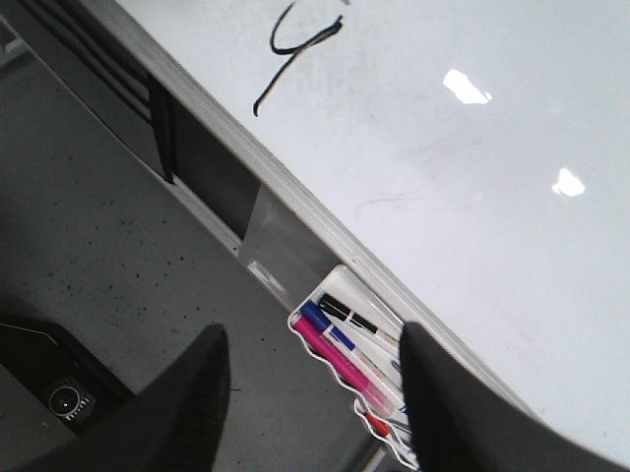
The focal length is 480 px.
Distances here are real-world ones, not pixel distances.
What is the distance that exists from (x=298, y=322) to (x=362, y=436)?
773 mm

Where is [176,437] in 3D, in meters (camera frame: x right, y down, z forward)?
(-0.020, 0.030, 0.069)

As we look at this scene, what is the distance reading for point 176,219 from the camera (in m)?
1.174

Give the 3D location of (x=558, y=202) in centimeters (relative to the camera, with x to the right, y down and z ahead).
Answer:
(13.8, -1.4, 27.9)

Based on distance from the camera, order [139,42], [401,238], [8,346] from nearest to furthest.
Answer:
[401,238] < [139,42] < [8,346]

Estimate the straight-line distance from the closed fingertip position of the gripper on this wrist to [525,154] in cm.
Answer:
21.2

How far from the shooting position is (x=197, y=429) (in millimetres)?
81

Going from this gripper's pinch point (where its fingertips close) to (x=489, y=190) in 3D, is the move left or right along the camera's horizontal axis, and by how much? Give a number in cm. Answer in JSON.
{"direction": "right", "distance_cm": 10.2}

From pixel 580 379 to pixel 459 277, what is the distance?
96 mm

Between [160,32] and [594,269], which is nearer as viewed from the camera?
[594,269]

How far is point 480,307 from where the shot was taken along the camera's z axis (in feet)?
1.039

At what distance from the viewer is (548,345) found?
307 millimetres

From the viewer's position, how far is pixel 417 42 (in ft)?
0.923

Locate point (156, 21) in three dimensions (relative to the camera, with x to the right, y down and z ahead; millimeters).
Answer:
(-114, -143, 341)

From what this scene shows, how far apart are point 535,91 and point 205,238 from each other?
3.267ft

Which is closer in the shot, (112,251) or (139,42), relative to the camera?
(139,42)

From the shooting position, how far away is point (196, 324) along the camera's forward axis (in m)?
1.111

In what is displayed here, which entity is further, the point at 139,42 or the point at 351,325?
the point at 351,325

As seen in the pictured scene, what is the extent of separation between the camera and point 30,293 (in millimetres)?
1053

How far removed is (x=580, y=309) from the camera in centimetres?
29.3

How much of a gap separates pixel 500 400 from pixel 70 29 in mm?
601

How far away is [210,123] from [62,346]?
0.794 metres

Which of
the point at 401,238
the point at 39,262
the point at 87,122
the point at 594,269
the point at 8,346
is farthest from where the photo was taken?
the point at 87,122

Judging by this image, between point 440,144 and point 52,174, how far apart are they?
1098 millimetres

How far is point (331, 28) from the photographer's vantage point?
0.976ft

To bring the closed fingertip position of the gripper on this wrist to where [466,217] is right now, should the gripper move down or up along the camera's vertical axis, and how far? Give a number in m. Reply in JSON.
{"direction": "up", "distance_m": 0.037}

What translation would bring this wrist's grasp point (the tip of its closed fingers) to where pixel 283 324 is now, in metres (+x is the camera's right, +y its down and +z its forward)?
(-0.087, 0.207, 1.038)
